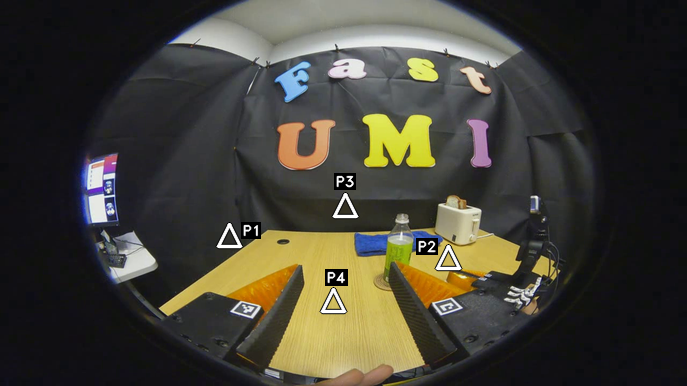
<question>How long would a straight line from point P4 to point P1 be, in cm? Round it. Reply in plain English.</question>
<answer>Straight-line distance, point P4 to point P1: 66 centimetres.</answer>
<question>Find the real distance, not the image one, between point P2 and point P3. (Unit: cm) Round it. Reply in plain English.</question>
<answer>The straight-line distance between point P2 and point P3 is 48 centimetres.</answer>
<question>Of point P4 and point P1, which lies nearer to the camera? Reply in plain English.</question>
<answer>Comparing point P4 and point P1, the smaller distance from the camera belongs to point P4.</answer>
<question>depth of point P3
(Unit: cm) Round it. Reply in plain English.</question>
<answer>Point P3 sits 73 centimetres from the camera.</answer>
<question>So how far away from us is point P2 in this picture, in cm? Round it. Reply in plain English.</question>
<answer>The distance from the camera to point P2 comes out to 44 centimetres.</answer>
